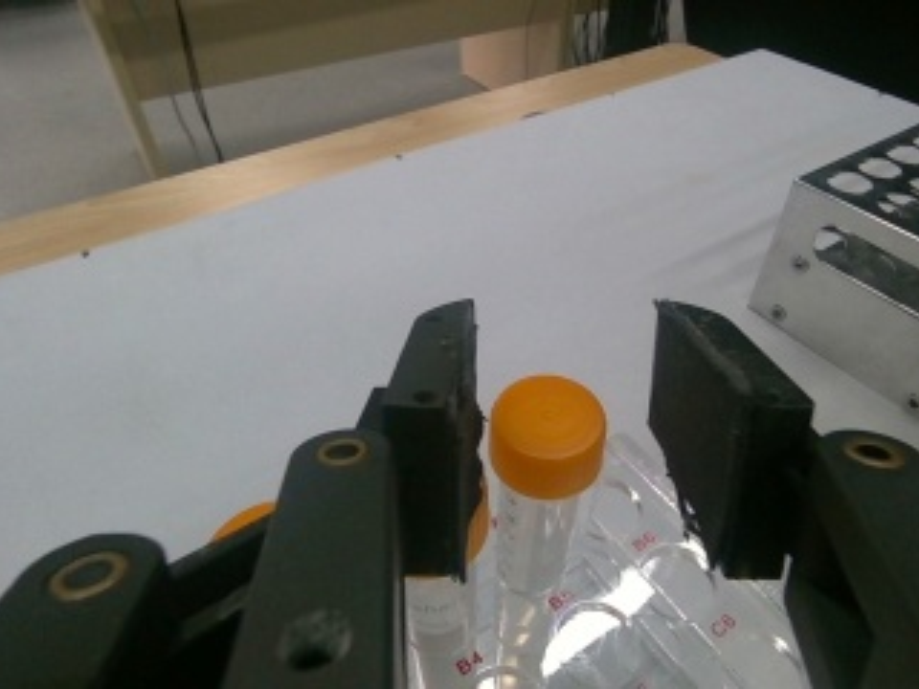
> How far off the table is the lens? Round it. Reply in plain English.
It's 21 centimetres up.
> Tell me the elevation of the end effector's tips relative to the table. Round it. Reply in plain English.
The drop is 12 centimetres.
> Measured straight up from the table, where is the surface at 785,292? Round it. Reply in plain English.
Its height is 2 centimetres.
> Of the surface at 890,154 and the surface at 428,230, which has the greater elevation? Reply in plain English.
The surface at 890,154 is higher.
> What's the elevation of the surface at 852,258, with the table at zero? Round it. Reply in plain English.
Its height is 5 centimetres.
